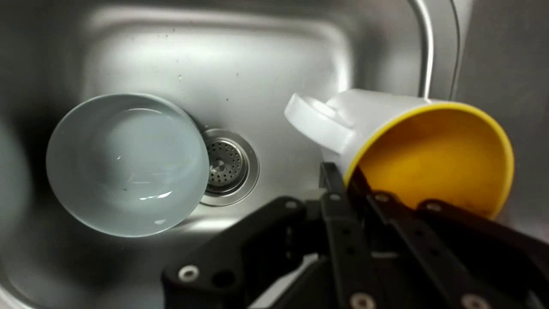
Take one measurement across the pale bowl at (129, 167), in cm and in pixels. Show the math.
Real size ≈ 18.4 cm
Edges: (46, 165), (209, 165)
Size in pixels = 209 - 46 = 163 px
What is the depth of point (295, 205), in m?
0.121
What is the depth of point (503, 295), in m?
0.072
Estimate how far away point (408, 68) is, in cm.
35.6
